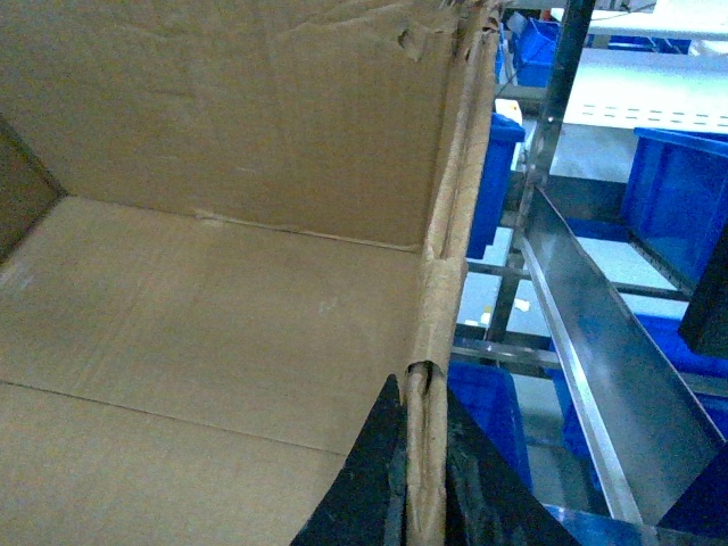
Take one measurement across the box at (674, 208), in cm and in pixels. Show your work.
Real size ≈ 20.6 cm
Edges: (670, 264), (681, 132)
Apparent size = √((681 - 670)² + (264 - 132)²) = 132 px
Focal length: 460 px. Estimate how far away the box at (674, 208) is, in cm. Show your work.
Depth = focal length · real size / apparent size = 460 · 20.6 / 132 = 71.8 cm
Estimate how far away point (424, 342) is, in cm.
8.7
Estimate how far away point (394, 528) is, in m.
0.061
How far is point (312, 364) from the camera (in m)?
0.273
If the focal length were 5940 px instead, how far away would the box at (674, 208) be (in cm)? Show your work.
Depth = focal length · real size / apparent size = 5940 · 20.6 / 132 = 927.0 cm
